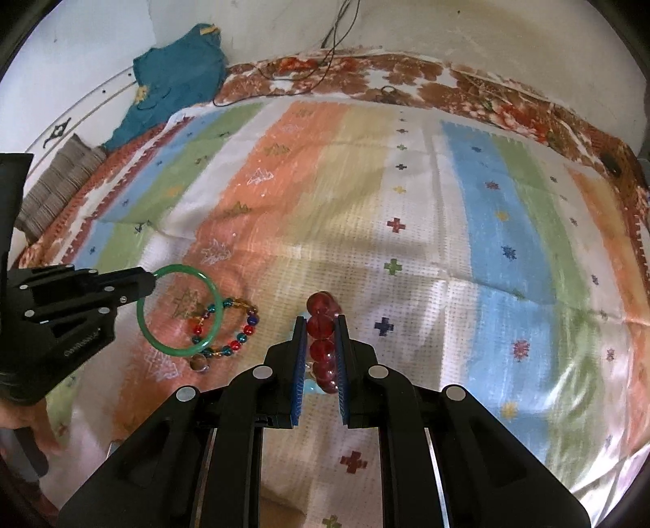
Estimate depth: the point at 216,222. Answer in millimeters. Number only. 284
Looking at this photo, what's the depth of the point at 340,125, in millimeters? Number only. 393
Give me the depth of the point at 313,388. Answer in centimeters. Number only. 17.8
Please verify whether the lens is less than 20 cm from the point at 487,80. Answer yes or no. no
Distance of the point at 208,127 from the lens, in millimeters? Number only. 457
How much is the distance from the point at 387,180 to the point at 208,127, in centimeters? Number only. 42.9
